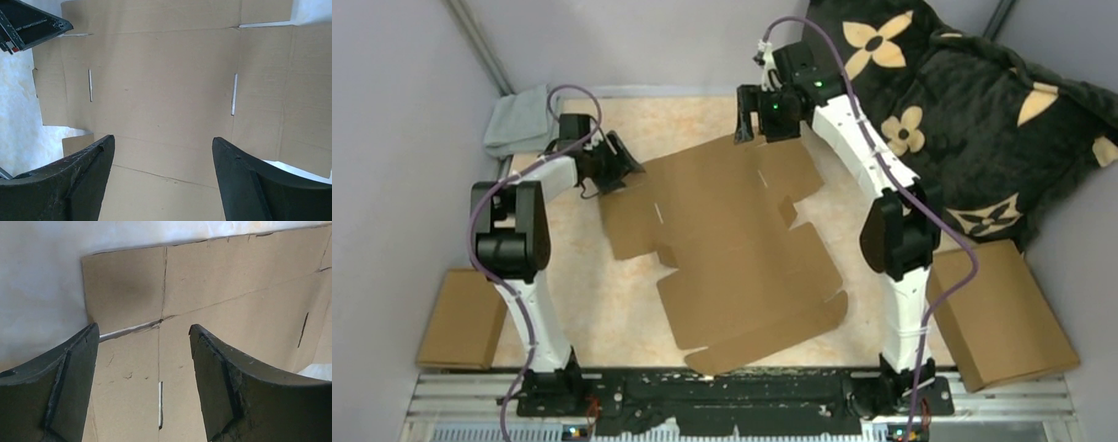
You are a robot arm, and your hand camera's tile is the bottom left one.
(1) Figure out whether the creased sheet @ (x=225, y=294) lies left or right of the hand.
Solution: right
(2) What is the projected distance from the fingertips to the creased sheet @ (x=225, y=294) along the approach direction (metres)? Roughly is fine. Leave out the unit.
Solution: 0.06
